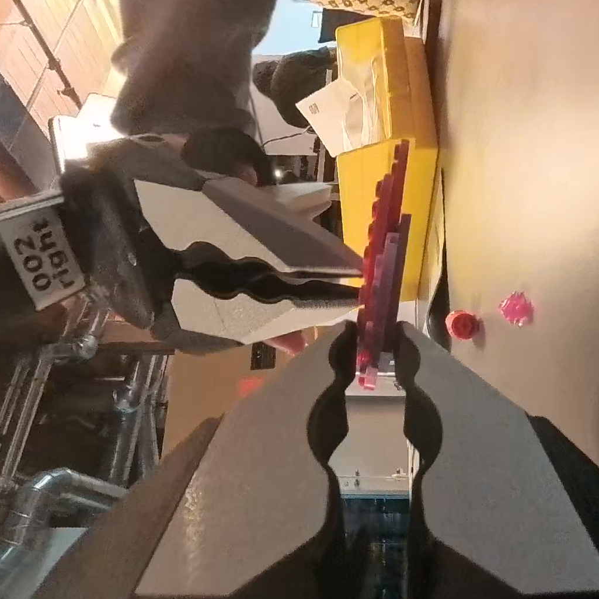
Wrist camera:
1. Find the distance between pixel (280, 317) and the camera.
6.8 inches
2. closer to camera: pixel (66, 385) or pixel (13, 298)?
Pixel (13, 298)
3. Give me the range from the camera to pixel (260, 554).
2.6 inches
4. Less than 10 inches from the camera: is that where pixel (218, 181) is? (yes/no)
Yes
